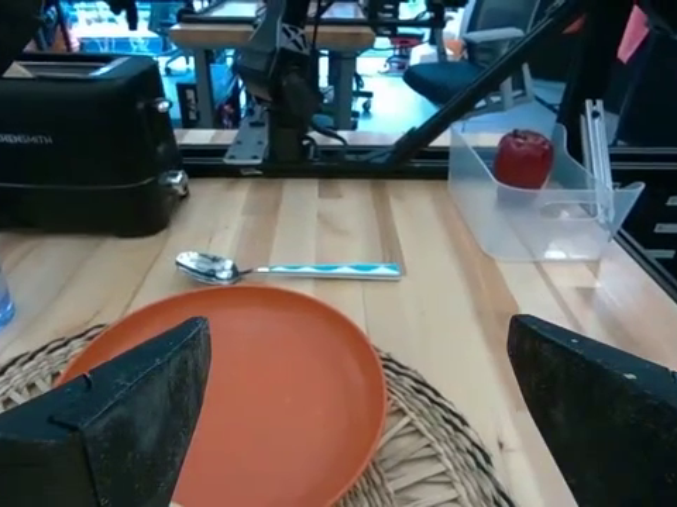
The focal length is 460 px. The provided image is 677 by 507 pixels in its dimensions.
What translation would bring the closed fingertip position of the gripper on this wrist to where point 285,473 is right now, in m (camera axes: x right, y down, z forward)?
(-0.035, 0.103, 0.142)

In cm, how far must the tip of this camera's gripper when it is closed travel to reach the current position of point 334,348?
21.3

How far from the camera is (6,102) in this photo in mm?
389

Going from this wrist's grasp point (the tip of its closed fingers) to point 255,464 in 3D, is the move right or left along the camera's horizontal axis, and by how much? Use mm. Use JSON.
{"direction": "left", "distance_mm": 53}

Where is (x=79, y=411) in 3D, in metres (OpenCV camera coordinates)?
(-0.036, 0.022, 0.060)

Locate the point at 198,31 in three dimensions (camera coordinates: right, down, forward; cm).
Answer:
(-52.9, -83.5, 169.3)

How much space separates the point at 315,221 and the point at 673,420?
449 millimetres

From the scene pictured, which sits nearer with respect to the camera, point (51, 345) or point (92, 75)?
point (51, 345)

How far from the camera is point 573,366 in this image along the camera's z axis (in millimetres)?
85

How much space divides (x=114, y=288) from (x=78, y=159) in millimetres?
131

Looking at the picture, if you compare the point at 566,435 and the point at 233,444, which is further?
the point at 233,444

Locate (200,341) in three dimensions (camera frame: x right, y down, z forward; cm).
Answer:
(-3.0, 1.9, 9.7)

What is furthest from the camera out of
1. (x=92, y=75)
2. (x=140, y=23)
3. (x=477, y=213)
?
(x=140, y=23)

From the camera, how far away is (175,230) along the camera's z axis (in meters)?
0.480

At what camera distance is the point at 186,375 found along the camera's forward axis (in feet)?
0.291

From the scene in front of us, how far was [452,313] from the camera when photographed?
386mm

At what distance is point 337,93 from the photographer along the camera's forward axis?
2.034 metres

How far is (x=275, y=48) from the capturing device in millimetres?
526

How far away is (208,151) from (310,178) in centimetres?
15.4

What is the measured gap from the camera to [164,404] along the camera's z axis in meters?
0.079

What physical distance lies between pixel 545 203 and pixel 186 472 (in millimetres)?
355

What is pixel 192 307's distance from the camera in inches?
13.08

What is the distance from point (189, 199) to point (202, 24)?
1473mm

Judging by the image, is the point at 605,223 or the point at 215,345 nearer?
the point at 215,345

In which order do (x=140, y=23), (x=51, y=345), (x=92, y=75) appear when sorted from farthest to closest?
(x=140, y=23) → (x=92, y=75) → (x=51, y=345)

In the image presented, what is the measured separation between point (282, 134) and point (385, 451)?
0.426 metres

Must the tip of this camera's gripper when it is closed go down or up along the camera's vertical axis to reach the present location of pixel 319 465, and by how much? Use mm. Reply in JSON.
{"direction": "down", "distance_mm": 99}
